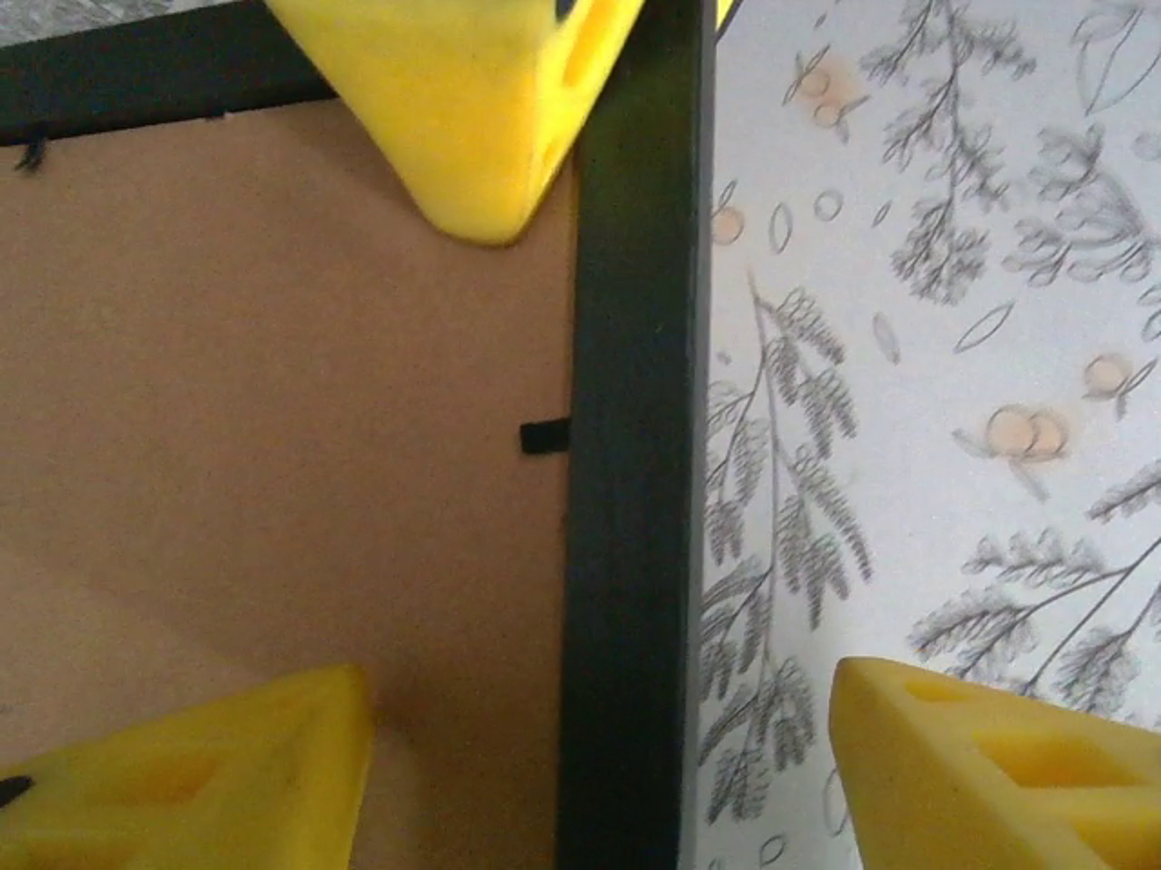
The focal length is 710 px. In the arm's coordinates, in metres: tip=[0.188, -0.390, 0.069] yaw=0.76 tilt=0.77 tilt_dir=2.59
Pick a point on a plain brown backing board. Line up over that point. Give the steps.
Plain brown backing board: pixel (273, 388)
Spot straight below the gripper: (600, 694)
Error right in the picture ~ -0.047 m
Error up in the picture ~ 0.045 m
Picture right, in the arm's axes = (cos(yaw), sin(yaw)) = (cos(0.76), sin(0.76)) = (0.725, 0.689)
Picture up, in the arm's axes = (-sin(yaw), cos(yaw)) = (-0.689, 0.725)
Move = error right * picture right + error up * picture up = -0.047 * (0.725, 0.689) + 0.045 * (-0.689, 0.725) = (-0.065, 0.000) m
New position = tip + move = (0.188, -0.390) + (-0.065, 0.000) = (0.123, -0.390) m
Distance to move = sqrt((-0.065)**2 + 0.000**2) = 0.065 m
Lined up before the move (within 0.02 m)? 0.065 >= 0.02, so no
